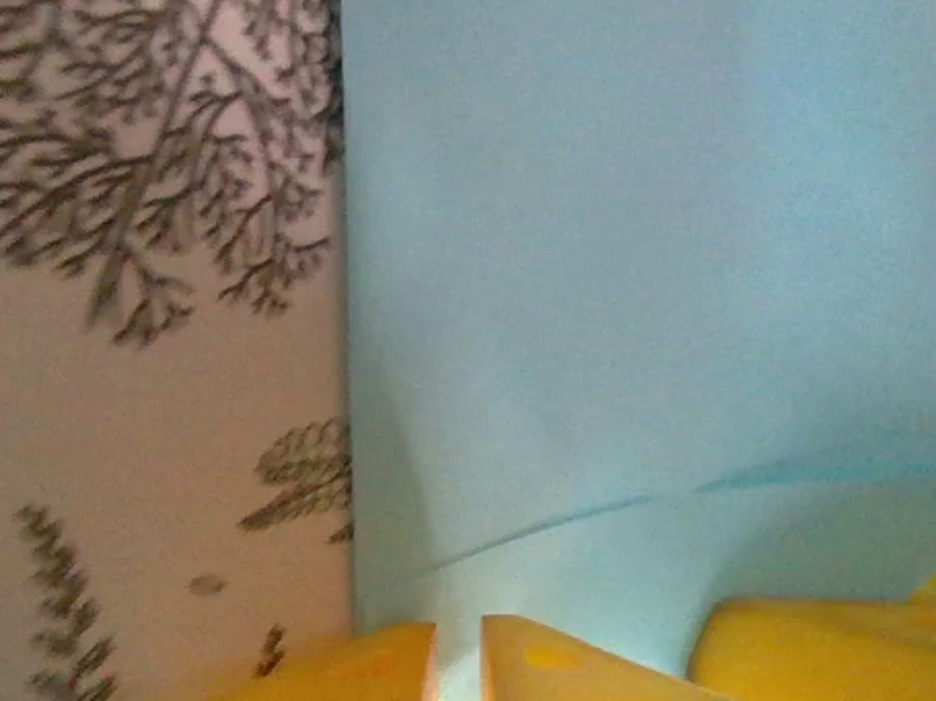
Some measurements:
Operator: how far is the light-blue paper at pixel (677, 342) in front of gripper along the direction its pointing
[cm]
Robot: 3.1 cm
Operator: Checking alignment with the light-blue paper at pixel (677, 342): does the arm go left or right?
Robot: Right
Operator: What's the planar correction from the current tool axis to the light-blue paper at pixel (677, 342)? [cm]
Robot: 3.0 cm right / 2.7 cm up
